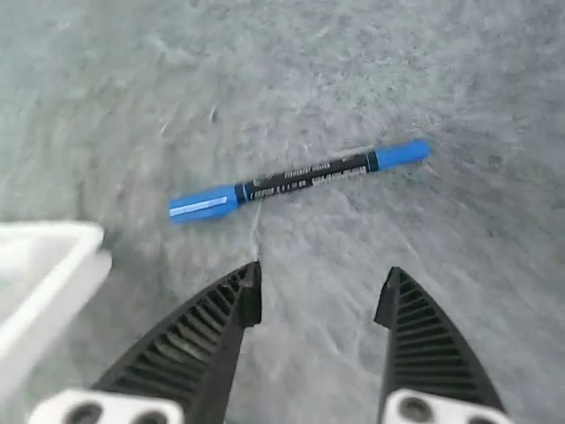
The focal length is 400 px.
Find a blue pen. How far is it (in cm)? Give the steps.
Pixel: (300, 181)
Endpoints: (169, 215), (426, 143)
Apparent size = √((426 − 169)² + (215 − 143)²) = 267 px
Actual size ≈ 14.7 cm
Depth = focal length × actual size ÷ apparent size = 400 × 14.7 ÷ 267 = 22.0 cm
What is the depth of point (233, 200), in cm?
22.4
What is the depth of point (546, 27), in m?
0.215
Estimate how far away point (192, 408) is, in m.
0.076
